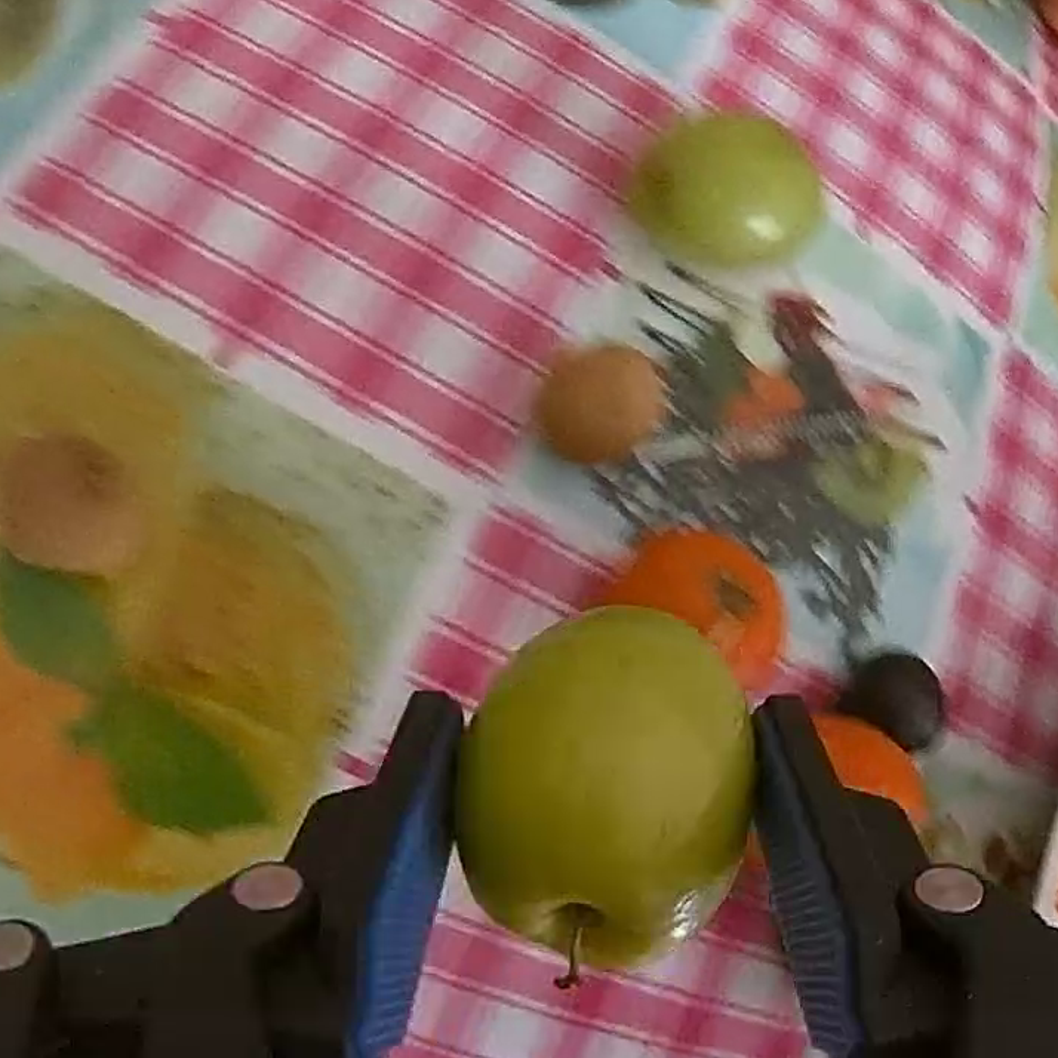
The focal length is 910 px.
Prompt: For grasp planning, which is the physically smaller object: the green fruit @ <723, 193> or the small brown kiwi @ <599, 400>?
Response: small brown kiwi

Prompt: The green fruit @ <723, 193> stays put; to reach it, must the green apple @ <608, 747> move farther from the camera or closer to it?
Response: farther

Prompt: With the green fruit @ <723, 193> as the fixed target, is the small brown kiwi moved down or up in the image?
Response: up

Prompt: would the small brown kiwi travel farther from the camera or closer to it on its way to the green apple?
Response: closer

